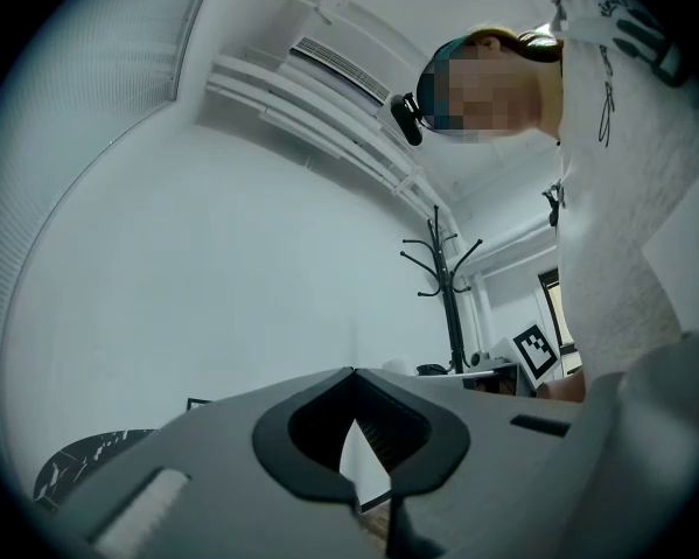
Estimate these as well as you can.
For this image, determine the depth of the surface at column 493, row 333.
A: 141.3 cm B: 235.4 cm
A
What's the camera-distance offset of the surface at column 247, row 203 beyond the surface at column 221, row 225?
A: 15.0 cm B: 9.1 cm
A
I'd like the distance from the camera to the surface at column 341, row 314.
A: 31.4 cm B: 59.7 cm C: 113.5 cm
C
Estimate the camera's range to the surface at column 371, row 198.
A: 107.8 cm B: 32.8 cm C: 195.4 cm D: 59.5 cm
C
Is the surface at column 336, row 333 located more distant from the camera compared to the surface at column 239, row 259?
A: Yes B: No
A
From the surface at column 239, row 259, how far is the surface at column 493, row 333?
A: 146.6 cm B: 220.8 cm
B
